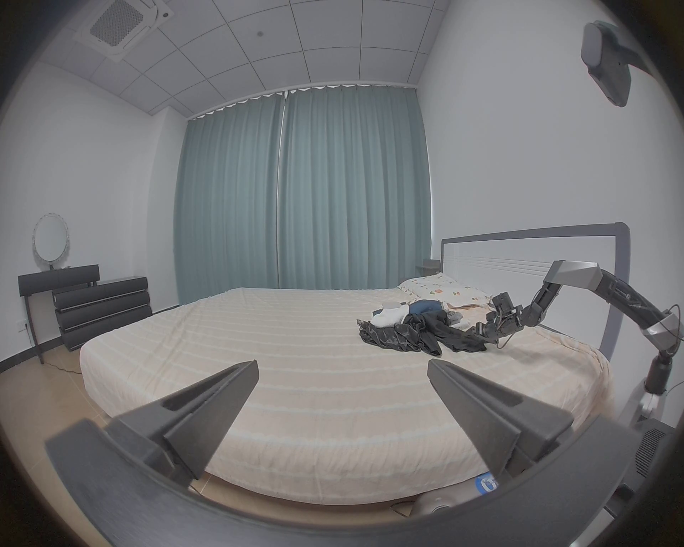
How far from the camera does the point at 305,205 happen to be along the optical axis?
75.22 inches

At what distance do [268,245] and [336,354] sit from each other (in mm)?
1696

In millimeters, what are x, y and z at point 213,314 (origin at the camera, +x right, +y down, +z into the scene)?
(-719, 236, 903)

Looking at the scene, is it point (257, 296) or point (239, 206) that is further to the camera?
point (239, 206)

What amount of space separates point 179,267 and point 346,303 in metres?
2.452

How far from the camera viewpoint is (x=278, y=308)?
3.561ft

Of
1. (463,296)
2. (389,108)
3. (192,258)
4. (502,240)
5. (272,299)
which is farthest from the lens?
(192,258)

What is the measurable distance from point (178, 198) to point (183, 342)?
2524mm

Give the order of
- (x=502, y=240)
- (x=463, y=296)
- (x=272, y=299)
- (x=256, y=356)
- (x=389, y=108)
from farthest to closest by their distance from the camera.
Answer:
(x=389, y=108) → (x=272, y=299) → (x=463, y=296) → (x=502, y=240) → (x=256, y=356)

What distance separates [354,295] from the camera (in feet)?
4.777

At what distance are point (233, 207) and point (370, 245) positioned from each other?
166.7 cm

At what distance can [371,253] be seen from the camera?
194.3 centimetres

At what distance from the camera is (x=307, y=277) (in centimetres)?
199.9

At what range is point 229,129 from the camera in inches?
71.49

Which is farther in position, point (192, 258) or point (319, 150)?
point (192, 258)

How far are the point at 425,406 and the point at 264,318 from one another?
0.814 meters

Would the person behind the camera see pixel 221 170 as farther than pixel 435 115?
Yes

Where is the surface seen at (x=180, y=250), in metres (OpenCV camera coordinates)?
(-2.214, -0.306, 2.027)

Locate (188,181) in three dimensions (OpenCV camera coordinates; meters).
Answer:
(-2.088, -1.255, 1.911)

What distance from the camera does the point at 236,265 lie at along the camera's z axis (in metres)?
2.017

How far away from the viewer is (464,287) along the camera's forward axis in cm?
105.5

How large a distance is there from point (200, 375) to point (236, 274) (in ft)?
6.104

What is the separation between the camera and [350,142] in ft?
5.917
